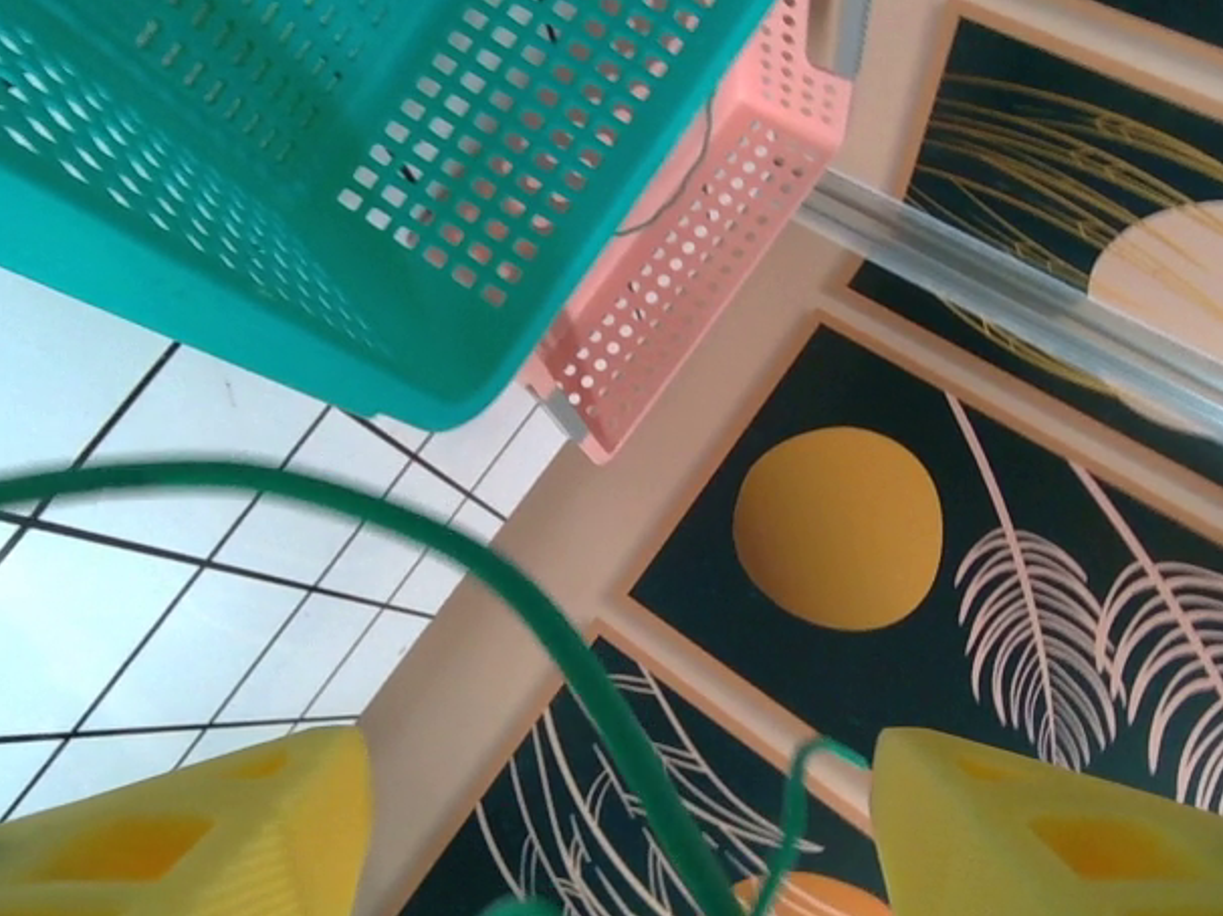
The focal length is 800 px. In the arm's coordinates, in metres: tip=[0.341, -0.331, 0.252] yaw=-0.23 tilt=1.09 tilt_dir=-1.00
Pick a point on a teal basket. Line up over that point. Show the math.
Teal basket: pixel (346, 186)
Spot straight below the gripper: left of the picture
Gap right in the picture ≈ 0.116 m
Gap up in the picture ≈ -0.126 m
Picture right, in the arm's axes = (cos(yaw), sin(yaw)) = (cos(-0.23), sin(-0.23)) = (0.974, -0.228)
Picture up, in the arm's axes = (-sin(yaw), cos(yaw)) = (0.228, 0.974)
Move = gap right × picture right + gap up × picture up = 0.116 × (0.974, -0.228) + (-0.126) × (0.228, 0.974) = (0.084, -0.149) m
Target = tip + move = (0.341, -0.331) + (0.084, -0.149) = (0.425, -0.480) m
Distance to move = √(0.084² + (-0.149)²) = 0.171 m
Already lined up (within 0.02 m)? 0.171 ≥ 0.02, so no
